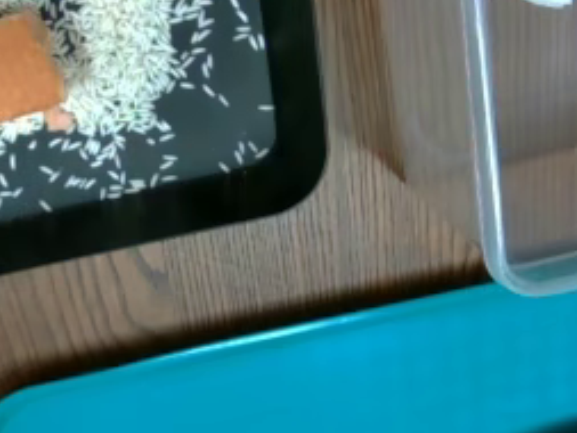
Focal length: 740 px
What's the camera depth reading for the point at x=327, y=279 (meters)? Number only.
0.368
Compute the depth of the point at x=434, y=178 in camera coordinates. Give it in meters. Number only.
0.350
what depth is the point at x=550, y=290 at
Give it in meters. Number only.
0.281
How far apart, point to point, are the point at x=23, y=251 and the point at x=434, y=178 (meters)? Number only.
0.184
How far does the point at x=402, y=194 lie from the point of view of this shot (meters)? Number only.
0.366
